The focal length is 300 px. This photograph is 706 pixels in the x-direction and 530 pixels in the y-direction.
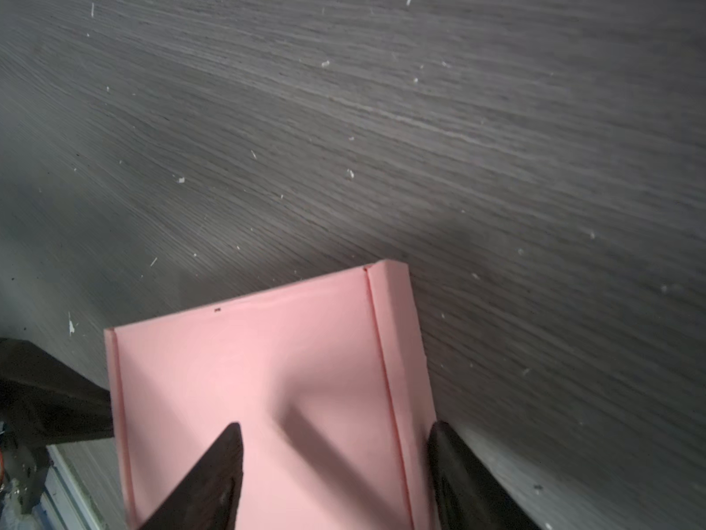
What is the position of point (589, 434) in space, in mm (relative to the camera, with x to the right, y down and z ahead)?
(80, 54, 105)

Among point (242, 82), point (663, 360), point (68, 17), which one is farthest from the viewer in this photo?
point (68, 17)

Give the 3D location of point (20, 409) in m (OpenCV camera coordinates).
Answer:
(-0.176, 0.071, 0.146)

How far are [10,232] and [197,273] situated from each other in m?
0.296

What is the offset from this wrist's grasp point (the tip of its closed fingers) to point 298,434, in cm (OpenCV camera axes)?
(-1.3, 0.3, 0.6)

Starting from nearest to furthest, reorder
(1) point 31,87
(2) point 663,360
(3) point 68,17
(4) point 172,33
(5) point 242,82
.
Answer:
(2) point 663,360 < (5) point 242,82 < (4) point 172,33 < (3) point 68,17 < (1) point 31,87

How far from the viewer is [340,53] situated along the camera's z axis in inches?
5.57

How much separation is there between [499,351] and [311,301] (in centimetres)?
7.4

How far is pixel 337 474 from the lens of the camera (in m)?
0.094

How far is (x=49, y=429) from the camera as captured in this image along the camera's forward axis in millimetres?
158

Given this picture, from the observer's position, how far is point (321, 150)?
0.478 feet

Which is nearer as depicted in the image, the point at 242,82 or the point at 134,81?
the point at 242,82

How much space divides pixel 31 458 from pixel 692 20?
0.491 metres

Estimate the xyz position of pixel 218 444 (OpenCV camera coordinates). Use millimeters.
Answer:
(-37, 46, 79)

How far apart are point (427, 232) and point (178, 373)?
0.394ft

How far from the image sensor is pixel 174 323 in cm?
12.4

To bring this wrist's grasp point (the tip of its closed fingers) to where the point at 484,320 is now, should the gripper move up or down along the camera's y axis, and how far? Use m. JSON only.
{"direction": "up", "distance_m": 0.031}

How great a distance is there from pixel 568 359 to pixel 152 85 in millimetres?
274

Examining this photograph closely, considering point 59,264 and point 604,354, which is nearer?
point 604,354

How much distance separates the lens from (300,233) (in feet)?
0.492

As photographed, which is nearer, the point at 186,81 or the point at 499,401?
the point at 499,401

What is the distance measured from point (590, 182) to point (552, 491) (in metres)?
0.102

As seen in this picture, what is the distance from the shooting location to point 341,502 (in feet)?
0.307

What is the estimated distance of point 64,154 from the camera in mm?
248

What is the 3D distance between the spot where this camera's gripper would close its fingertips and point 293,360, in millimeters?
26

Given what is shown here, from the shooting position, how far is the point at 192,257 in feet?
0.596

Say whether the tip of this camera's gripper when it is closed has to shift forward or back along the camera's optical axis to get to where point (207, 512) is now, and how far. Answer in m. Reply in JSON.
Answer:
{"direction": "back", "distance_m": 0.029}
